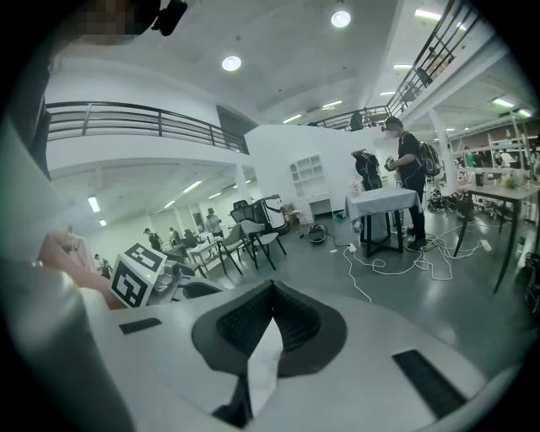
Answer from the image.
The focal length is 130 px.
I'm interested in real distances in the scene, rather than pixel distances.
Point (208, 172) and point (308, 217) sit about 432.4 cm from each other.
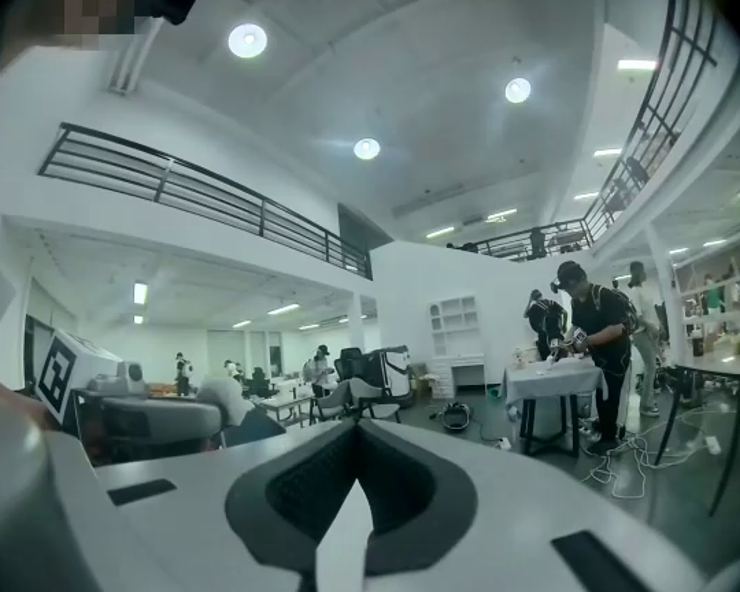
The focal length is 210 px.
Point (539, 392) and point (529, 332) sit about 370.3 cm from each other.
